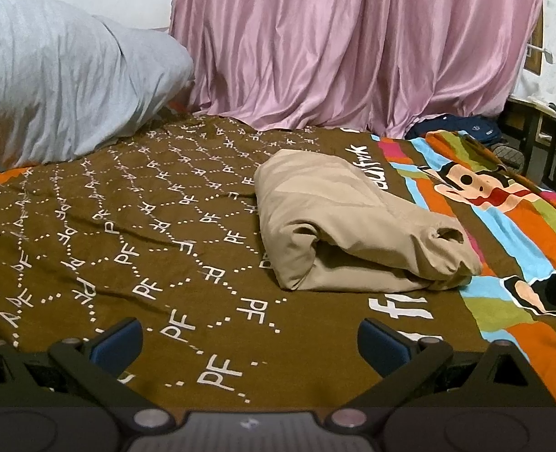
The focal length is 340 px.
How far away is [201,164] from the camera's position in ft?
2.296

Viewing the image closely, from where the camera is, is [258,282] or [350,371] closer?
[350,371]

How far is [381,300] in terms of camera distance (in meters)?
0.338

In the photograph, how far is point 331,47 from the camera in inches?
45.64

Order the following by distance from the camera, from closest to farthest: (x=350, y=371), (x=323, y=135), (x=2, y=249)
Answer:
(x=350, y=371) → (x=2, y=249) → (x=323, y=135)

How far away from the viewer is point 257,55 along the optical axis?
1213 millimetres

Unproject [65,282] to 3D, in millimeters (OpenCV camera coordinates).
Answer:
(-215, 57, 290)

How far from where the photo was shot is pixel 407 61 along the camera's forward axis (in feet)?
4.283

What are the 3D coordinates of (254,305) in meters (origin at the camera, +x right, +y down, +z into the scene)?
(-0.021, 0.074, 0.309)

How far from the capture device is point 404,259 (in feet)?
1.108

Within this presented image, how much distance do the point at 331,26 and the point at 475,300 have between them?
1155 millimetres

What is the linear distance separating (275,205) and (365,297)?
141 millimetres

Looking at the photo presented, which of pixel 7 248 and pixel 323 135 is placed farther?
pixel 323 135

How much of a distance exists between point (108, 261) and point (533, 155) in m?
1.583

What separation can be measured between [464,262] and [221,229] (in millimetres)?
310

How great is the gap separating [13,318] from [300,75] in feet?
3.743

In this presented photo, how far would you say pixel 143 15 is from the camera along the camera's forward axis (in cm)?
126.0

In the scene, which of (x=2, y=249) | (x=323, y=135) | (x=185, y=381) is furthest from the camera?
(x=323, y=135)

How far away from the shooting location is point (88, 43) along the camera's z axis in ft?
2.278

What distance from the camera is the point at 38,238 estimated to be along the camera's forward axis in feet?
1.178

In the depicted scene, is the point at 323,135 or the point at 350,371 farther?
the point at 323,135

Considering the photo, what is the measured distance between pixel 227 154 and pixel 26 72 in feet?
1.703

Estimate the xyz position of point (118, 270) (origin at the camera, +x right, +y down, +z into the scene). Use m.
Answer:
(-0.172, 0.047, 0.333)
